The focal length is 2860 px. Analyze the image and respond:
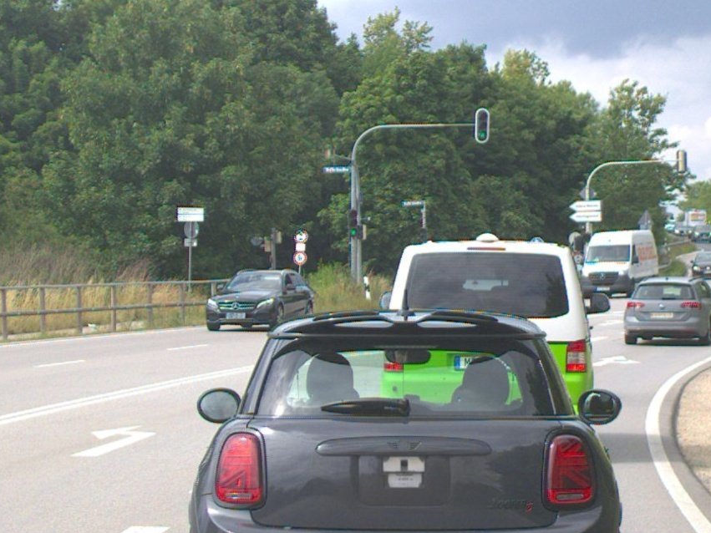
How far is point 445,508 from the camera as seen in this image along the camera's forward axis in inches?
423

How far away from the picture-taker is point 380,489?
418 inches

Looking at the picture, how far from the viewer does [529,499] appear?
34.9 feet

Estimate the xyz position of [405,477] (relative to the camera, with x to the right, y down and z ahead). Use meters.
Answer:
(0.19, 0.77, 10.54)

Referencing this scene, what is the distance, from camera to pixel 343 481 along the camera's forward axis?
1056cm

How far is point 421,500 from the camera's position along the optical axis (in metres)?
10.6

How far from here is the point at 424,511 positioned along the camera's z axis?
10.6 meters

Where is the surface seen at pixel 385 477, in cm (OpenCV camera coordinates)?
(11, 77, 1052)

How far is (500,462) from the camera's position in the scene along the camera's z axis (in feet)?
34.6

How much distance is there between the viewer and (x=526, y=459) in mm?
10455

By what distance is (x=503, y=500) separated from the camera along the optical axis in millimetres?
10350

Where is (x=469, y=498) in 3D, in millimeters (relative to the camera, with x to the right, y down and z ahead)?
(428, 863, 10699)
